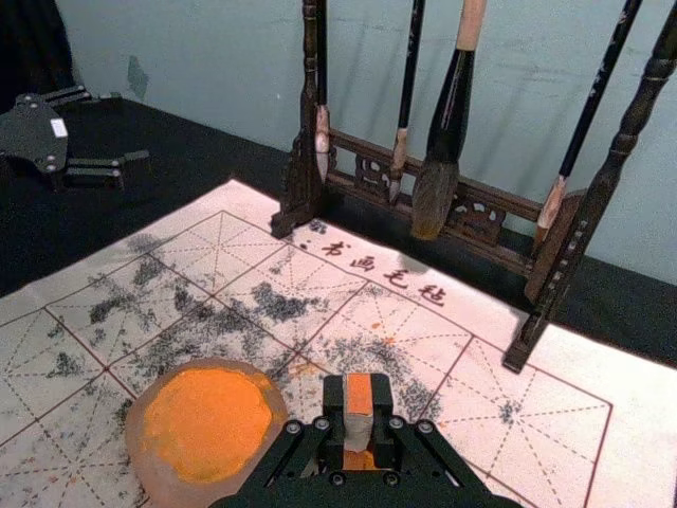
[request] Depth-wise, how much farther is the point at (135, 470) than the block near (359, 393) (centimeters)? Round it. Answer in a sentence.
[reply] My estimate is 8 centimetres.
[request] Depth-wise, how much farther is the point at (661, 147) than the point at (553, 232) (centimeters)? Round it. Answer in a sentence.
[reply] My estimate is 5 centimetres.
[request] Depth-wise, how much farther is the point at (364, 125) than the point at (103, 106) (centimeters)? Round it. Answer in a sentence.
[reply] My estimate is 13 centimetres.
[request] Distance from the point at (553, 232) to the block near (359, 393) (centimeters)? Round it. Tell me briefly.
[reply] About 20 centimetres, straight-line.
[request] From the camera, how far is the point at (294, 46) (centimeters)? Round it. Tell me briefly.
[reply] Roughly 49 centimetres.
